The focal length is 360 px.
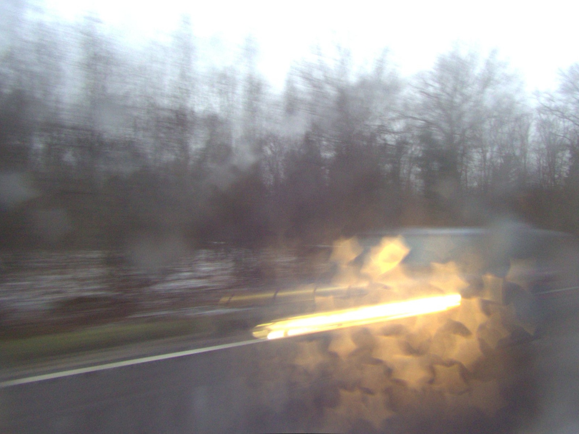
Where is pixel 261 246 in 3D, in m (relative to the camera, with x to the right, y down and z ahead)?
(-0.90, 0.93, 11.81)

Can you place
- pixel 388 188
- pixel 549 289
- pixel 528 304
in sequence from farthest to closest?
pixel 388 188 → pixel 549 289 → pixel 528 304

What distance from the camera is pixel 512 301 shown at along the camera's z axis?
370 centimetres

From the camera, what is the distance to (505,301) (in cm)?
370

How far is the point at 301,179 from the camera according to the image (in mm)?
11702

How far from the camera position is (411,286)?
4202 mm

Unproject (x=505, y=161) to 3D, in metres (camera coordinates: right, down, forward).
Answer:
(12.69, -3.11, 20.45)

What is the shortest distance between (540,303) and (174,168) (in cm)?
896

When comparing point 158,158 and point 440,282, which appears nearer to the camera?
point 440,282

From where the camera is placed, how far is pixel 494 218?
1829 cm

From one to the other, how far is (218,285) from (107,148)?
7669 millimetres

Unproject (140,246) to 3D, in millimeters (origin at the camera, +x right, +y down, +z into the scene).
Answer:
(-4516, 867, 11030)

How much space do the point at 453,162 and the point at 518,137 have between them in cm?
508

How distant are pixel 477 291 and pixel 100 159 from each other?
9270 millimetres

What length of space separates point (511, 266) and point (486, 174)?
1578 cm

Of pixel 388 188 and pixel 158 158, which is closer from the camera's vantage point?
pixel 158 158

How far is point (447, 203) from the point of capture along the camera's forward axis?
711 inches

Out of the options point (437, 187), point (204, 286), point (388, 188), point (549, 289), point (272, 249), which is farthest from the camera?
point (388, 188)

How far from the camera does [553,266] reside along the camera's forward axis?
4.26 meters

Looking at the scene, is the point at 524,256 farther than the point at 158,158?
No

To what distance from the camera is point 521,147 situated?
21945mm

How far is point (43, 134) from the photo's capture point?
9125 millimetres

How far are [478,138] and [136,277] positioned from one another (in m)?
16.9
